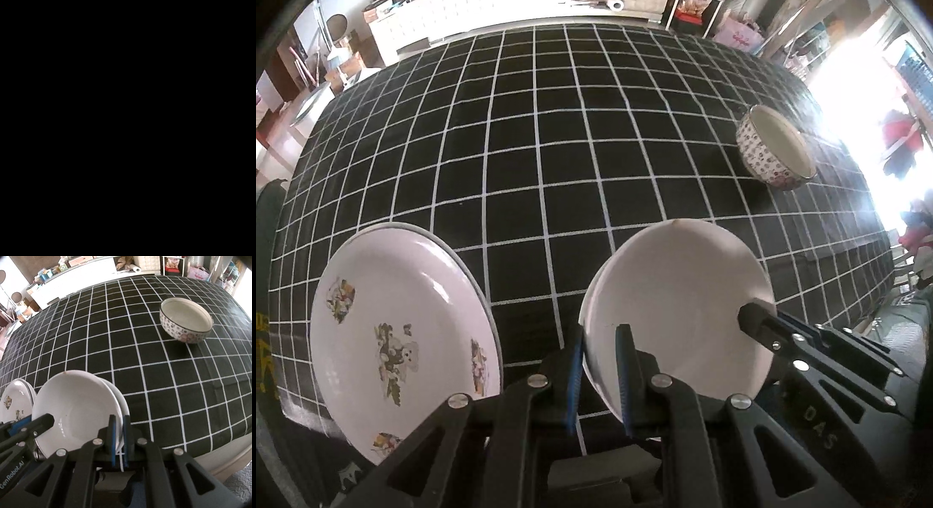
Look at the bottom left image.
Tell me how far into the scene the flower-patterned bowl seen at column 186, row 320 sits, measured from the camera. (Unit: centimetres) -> about 18.5 cm
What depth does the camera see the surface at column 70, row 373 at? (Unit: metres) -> about 0.122 m
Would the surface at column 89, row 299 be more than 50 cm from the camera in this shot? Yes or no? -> no
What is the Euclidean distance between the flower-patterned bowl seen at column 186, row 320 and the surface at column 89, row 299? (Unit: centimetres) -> about 30.9 cm
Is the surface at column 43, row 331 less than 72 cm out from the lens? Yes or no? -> yes
